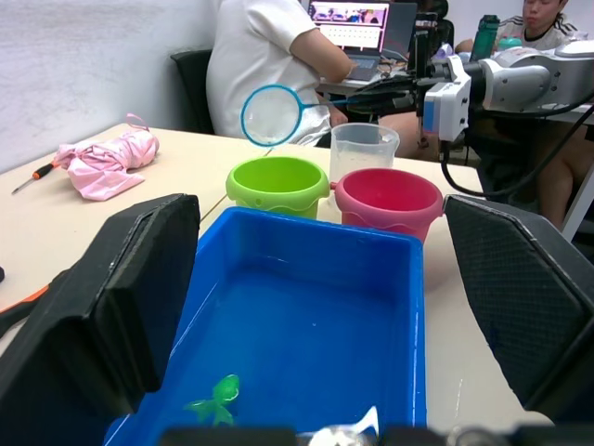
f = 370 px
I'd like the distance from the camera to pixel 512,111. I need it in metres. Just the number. 0.358
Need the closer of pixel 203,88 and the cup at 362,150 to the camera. cup at 362,150
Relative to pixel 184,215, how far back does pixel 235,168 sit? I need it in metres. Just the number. 0.325
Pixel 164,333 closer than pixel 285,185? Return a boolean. true
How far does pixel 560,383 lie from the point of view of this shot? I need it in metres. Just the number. 0.062
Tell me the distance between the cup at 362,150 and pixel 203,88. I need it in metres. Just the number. 0.750
